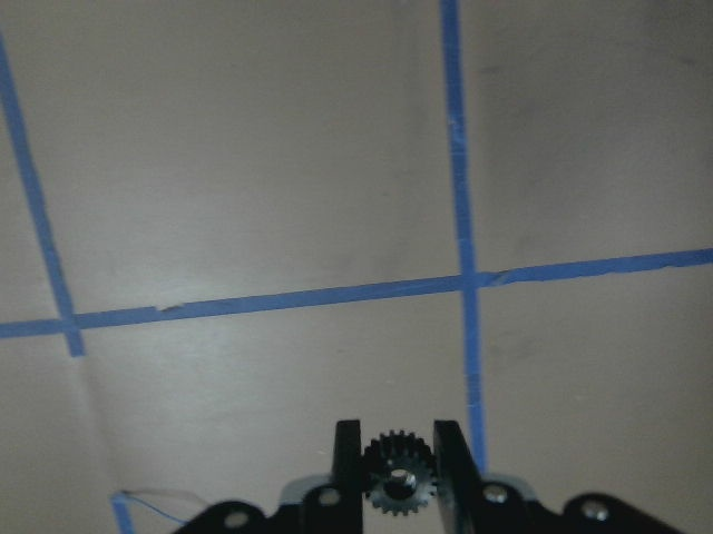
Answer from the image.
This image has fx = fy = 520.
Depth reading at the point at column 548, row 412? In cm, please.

34.4

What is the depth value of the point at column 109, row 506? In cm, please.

35.3

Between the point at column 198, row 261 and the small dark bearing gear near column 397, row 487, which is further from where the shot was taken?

point at column 198, row 261

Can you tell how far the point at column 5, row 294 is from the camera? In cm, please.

31.0

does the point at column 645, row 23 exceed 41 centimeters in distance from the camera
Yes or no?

No.

